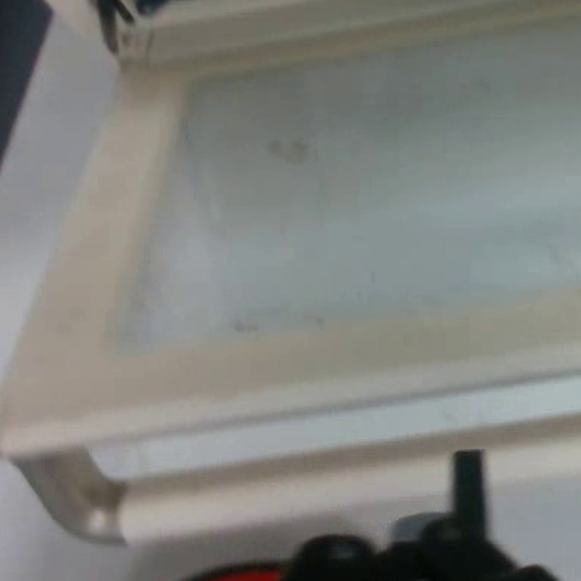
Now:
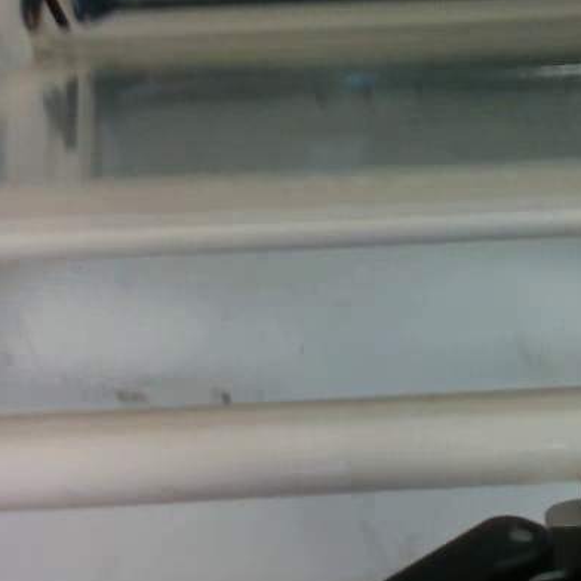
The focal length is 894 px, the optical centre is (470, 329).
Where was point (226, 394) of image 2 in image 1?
[319, 318]
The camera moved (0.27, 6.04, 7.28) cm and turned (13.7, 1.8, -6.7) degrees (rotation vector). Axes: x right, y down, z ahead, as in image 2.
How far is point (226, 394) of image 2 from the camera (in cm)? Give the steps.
In image 1: (319, 318)
Lens distortion: small
Without the rotation = (319, 318) rotated by (-13.7, -1.8, 6.7) degrees = (276, 515)
Shift in y = 515 - 394 = 121 px
Pixels from centre = 515 - 329 = 186 px
Depth = (focal length * move down - pixels from centre * move ahead) / shift = (894 * 6.04 - 186 * 7.28) / 121 = (5399.76 - 1354.08) / 121 = 4045.68 / 121 = 33.4 cm
